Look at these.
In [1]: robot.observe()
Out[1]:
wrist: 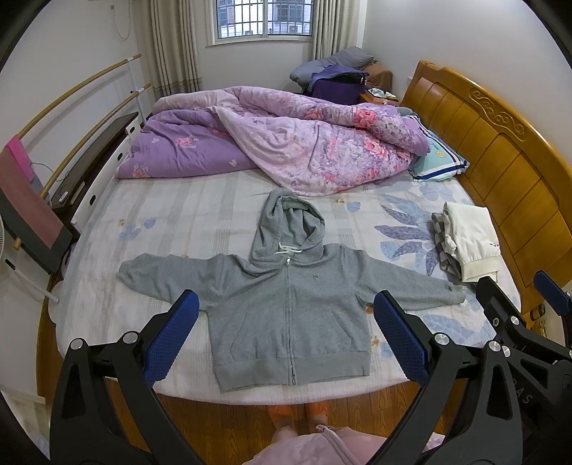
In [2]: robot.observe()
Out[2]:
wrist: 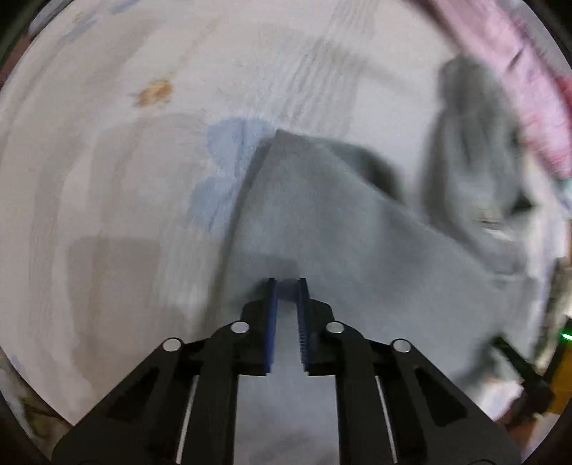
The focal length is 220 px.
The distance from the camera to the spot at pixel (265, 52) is 12.0 cm.
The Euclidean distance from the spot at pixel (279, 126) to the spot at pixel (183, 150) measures 5.7 cm.
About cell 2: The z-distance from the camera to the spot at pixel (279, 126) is 11.9 cm.
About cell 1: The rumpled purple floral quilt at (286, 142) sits 90.1 cm from the camera.
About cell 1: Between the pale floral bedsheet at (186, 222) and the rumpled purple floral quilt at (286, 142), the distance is 53.0 cm.
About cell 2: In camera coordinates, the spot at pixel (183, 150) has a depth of 10.9 cm.
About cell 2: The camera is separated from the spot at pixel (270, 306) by 9.3 cm.
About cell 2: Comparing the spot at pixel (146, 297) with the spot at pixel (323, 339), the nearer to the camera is the spot at pixel (323, 339).
